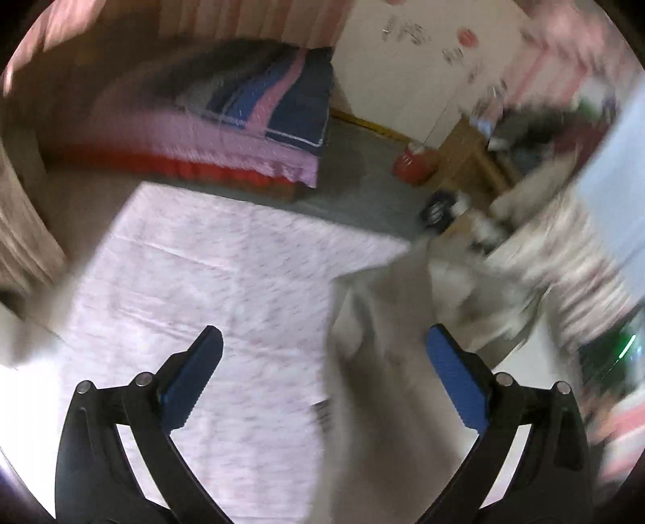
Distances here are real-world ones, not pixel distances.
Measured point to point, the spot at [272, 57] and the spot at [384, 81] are 1.0m apart.
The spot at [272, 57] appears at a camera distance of 1.4m.
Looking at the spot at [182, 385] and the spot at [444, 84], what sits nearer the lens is the spot at [182, 385].
